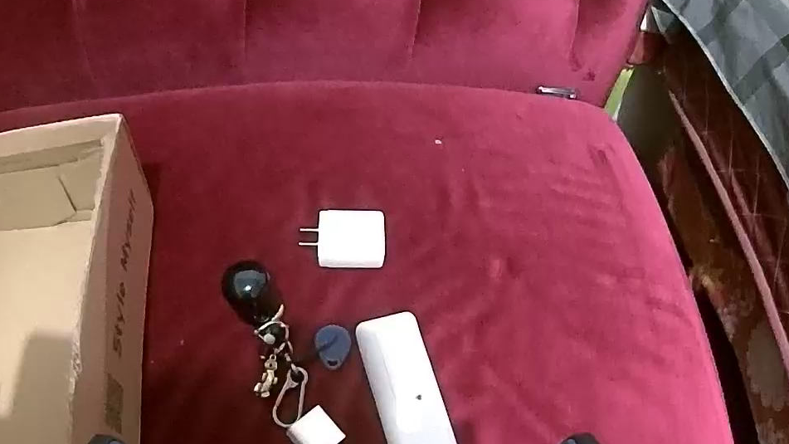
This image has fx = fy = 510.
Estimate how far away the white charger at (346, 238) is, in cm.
38.4
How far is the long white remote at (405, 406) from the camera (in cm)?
35.5
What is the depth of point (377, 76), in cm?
53.0
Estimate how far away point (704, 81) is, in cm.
56.4
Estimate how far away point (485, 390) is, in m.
0.368
